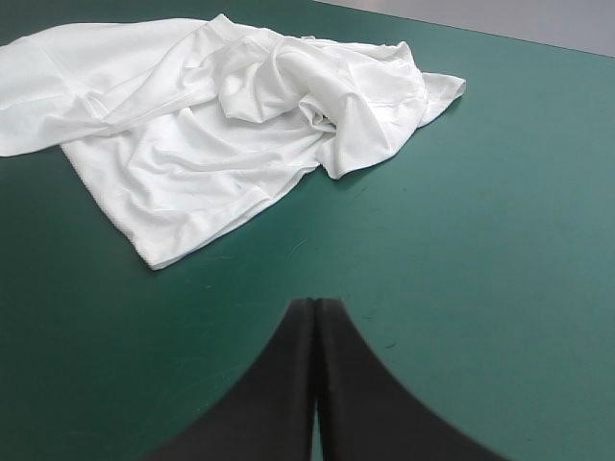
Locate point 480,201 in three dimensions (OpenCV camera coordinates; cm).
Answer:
(15.1, -0.6, 41.3)

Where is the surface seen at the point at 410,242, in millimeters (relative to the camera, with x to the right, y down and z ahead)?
(82, 27, 372)

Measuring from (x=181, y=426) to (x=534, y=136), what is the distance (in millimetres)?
427

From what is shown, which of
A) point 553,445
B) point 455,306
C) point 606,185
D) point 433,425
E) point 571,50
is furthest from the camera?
point 571,50

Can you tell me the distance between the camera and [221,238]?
0.364m

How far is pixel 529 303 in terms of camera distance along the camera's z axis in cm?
33.5

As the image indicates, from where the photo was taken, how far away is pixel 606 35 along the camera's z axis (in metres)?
0.676

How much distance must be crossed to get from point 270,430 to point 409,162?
402 millimetres

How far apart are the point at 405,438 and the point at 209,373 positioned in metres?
0.241

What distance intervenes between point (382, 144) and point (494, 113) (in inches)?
6.23

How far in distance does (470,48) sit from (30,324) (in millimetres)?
593

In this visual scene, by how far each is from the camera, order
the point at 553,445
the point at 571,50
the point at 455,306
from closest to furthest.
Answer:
the point at 553,445 → the point at 455,306 → the point at 571,50

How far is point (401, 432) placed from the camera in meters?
0.065

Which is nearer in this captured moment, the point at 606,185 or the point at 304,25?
the point at 606,185

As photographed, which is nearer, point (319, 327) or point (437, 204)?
point (319, 327)

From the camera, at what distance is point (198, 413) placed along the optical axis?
265 millimetres

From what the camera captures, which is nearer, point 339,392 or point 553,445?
point 339,392

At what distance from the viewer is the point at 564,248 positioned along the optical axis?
37.7 cm

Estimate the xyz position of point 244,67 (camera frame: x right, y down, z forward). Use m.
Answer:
(-0.065, -0.148, 0.502)

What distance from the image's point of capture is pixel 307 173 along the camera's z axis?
16.85 inches

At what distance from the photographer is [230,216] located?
1.227 ft

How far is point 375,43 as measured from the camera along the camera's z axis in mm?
635
